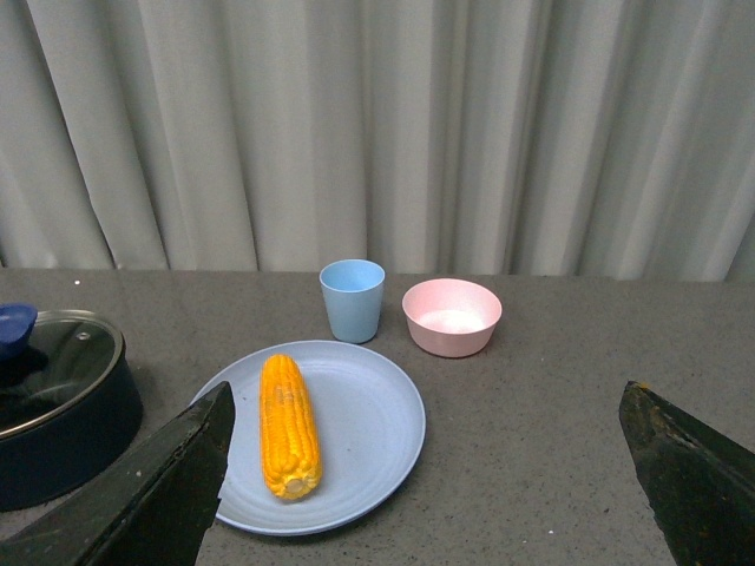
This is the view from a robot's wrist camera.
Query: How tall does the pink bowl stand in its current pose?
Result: It stands 4.2 cm high.
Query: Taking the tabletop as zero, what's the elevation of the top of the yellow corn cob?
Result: Its top is 5.0 cm up.
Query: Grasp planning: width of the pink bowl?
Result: My estimate is 11.3 cm.
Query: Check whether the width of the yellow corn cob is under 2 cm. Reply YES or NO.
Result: NO
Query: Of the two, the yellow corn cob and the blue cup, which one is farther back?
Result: It's the blue cup.
